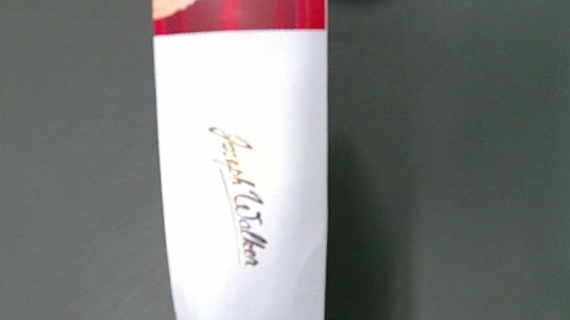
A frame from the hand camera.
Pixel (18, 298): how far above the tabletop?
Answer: 0.0 centimeters
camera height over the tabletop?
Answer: 22.9 centimeters
